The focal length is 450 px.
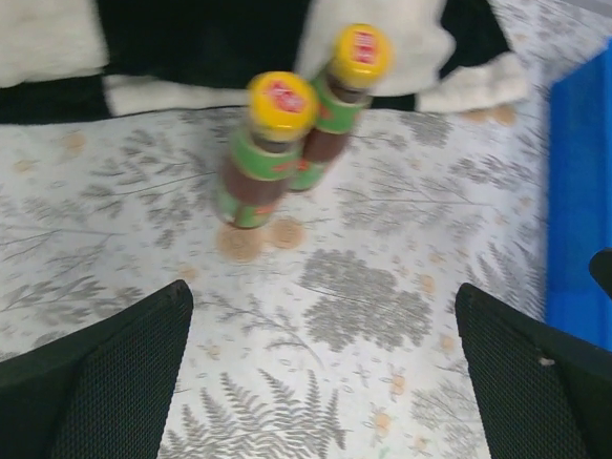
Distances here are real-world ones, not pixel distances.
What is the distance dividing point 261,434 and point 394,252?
19.5cm

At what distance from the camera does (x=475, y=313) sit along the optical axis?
0.427 feet

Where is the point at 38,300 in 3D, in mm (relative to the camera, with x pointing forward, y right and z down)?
(349, -201, 54)

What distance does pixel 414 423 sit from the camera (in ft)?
1.285

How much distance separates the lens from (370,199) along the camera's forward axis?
16.85 inches

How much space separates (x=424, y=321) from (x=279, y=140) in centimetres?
25.7

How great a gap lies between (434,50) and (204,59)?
193mm

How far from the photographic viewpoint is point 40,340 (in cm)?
34.3

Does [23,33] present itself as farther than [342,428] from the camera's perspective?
No

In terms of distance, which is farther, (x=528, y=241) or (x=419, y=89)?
(x=528, y=241)

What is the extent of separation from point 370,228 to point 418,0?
0.193m

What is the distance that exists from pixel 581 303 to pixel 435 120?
227 millimetres

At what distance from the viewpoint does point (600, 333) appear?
1.214ft

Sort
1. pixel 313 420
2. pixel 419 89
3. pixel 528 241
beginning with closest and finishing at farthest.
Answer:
pixel 313 420 < pixel 419 89 < pixel 528 241

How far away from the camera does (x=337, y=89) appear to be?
0.838 feet

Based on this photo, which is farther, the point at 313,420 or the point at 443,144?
the point at 443,144

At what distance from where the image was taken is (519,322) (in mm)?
105

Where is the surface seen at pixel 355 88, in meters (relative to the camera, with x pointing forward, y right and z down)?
(0.250, 0.028, -0.078)

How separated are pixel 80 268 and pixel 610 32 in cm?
66.3

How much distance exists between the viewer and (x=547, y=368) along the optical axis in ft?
0.285

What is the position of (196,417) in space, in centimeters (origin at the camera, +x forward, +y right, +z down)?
(35.5, -8.5, 14.7)

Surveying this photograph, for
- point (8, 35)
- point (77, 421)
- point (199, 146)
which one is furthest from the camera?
point (199, 146)

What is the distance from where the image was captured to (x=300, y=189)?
0.396m
